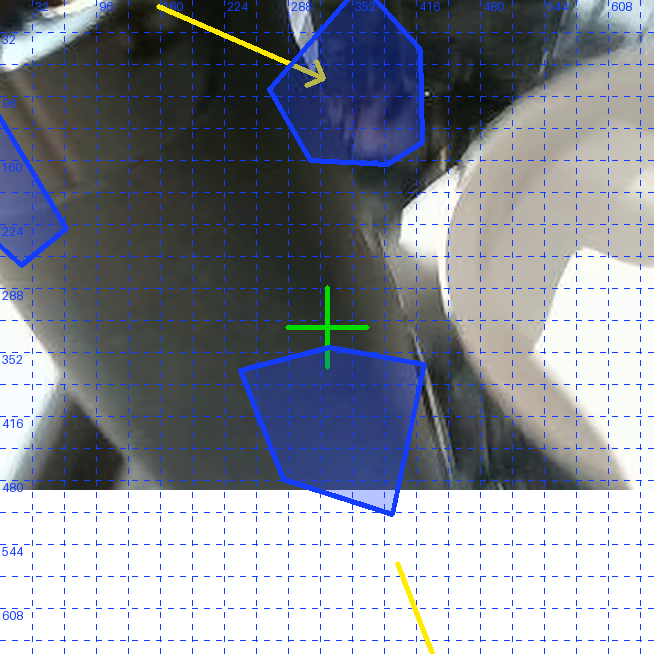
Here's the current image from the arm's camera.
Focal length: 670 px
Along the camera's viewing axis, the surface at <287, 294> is 2.7 in out.
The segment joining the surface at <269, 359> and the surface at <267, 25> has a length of 1.3 in.
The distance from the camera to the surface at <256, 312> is 2.7 in.
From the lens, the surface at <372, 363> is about 3.2 in away.
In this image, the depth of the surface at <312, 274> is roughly 2.8 in.
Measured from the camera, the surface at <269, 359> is 2.8 in away.
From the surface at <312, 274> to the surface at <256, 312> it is 0.3 in.
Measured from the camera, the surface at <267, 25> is 2.4 in away.
